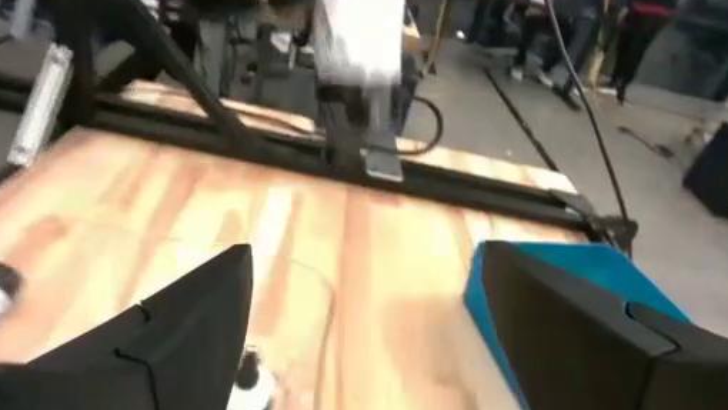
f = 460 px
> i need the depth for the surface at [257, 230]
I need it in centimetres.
approx. 51.0 centimetres
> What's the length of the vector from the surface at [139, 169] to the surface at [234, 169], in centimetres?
approx. 11.7 centimetres
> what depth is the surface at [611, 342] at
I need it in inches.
approx. 2.7 inches
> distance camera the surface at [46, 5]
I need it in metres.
approx. 0.510 metres
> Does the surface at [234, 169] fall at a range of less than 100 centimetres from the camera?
yes
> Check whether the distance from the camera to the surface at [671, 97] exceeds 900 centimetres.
no
